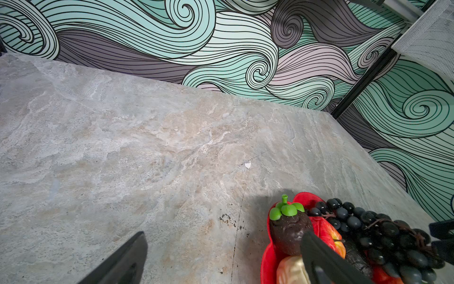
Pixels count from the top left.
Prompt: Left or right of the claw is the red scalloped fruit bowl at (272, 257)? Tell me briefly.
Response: Right!

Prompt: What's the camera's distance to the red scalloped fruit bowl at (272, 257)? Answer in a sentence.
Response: I'd estimate 22.4 cm.

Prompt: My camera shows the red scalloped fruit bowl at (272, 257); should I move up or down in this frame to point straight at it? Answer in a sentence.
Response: Move the hand down.

